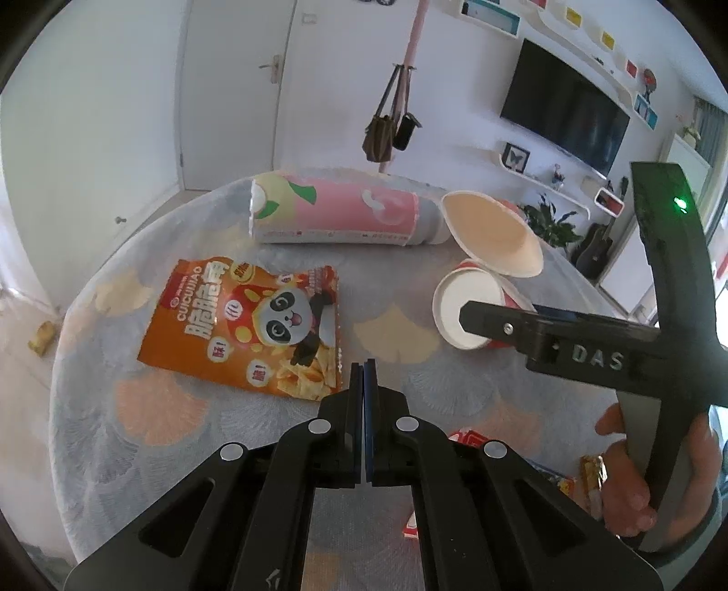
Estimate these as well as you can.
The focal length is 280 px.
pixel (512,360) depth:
194mm
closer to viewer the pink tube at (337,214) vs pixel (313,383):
Pixel (313,383)
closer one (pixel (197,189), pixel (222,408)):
Pixel (222,408)
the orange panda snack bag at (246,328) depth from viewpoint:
146mm
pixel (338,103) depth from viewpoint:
1311mm
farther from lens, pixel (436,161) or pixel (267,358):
Pixel (436,161)
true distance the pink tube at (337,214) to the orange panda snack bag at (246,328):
103mm
